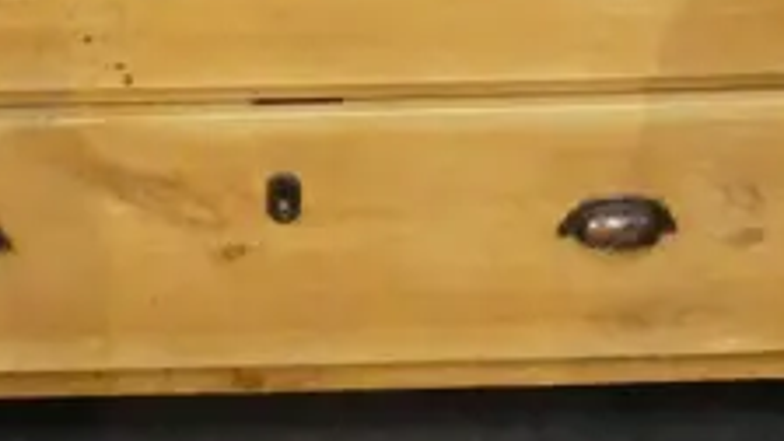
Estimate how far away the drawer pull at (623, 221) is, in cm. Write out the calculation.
Edges: (558, 224), (676, 224)
Real span ≈ 8.5 cm
Span in the image = 676 - 558 = 118 px
Focal length ≈ 2520 px
Depth = focal length * real span / span in the image = 2520 * 8.5 / 118 = 181.5 cm
